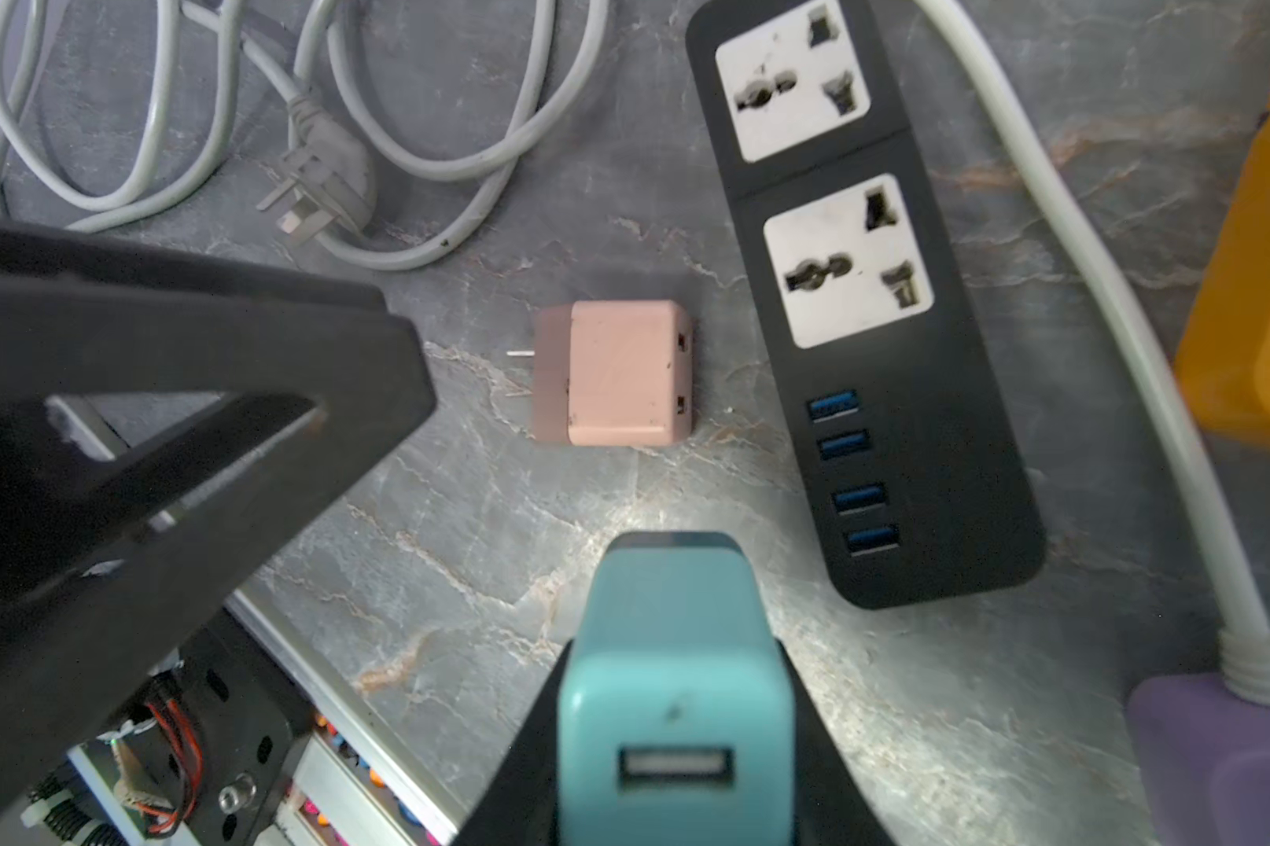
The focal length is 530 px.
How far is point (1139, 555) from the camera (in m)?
0.136
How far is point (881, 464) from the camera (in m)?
0.128
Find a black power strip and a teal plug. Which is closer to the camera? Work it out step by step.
Black power strip: pixel (925, 513), depth ≈ 12.5 cm
Teal plug: pixel (674, 707), depth ≈ 5.7 cm
Comparison: 5.7 < 12.5
Answer: teal plug
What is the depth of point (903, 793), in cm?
14.9
